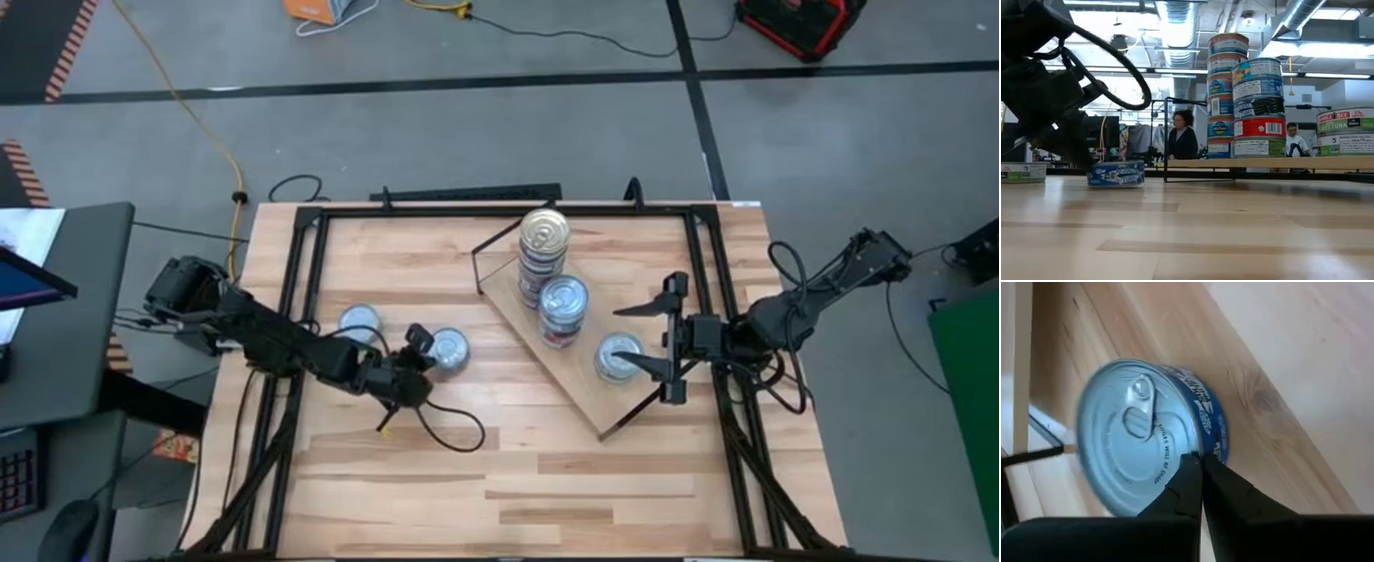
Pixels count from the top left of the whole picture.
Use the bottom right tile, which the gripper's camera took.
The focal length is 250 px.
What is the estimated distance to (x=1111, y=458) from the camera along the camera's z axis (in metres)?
0.139

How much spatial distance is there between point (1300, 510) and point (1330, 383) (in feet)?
0.170

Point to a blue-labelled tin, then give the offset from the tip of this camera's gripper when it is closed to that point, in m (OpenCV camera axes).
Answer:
[1132, 437], offset (-0.034, -0.012, 0.019)

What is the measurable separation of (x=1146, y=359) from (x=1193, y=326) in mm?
36

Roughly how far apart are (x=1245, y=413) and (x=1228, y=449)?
2.0cm

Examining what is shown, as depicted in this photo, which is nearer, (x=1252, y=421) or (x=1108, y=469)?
(x=1252, y=421)

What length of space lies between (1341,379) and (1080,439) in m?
0.134

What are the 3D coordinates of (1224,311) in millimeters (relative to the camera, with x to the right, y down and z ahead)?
(16, -50, 113)

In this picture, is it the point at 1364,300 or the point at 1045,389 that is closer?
the point at 1364,300

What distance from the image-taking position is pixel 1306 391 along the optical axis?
9.8cm

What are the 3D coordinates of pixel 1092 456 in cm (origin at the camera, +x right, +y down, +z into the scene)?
(-5.6, 2.0, 14.6)

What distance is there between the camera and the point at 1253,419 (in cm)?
11.2

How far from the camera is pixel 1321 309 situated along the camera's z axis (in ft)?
0.301

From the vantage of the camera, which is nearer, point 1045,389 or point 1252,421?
point 1252,421

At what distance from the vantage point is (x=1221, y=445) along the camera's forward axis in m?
0.116

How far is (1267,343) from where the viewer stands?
0.343ft

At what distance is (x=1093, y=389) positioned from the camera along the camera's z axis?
13.7 cm

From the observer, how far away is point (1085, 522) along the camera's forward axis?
35mm
